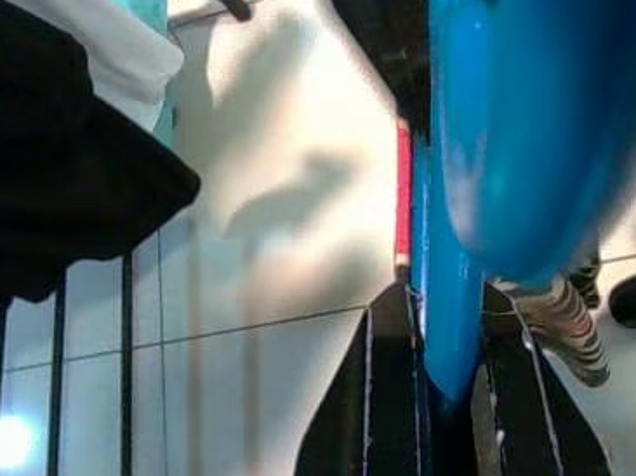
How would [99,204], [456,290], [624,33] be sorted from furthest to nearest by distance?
[99,204] → [456,290] → [624,33]

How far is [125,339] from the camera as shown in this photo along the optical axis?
3.766 ft

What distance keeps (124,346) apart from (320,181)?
1.313 ft

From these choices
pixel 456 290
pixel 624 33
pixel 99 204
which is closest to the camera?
pixel 624 33

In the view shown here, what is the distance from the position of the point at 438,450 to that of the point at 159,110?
1002 mm

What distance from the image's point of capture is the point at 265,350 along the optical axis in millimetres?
1063

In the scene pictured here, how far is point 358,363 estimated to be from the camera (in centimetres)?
8.1

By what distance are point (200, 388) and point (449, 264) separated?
1058mm

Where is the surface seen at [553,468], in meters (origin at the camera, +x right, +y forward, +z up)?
(0.023, 0.068, -0.022)

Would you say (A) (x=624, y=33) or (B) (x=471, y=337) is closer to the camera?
(A) (x=624, y=33)

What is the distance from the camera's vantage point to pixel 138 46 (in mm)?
952

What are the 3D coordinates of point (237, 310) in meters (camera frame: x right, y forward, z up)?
(-0.120, 1.100, -0.108)

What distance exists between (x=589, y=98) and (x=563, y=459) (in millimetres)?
37

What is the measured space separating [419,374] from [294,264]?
1001 millimetres

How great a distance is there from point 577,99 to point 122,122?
82.5 cm

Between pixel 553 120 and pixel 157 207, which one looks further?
pixel 157 207

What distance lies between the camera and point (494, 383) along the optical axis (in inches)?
3.01

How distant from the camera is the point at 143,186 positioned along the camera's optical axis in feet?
2.97

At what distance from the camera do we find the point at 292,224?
43.20 inches

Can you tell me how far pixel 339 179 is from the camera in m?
1.08

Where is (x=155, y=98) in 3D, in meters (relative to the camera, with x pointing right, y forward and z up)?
(-0.227, 1.020, 0.198)

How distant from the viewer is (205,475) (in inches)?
41.45

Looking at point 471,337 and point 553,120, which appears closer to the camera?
point 553,120
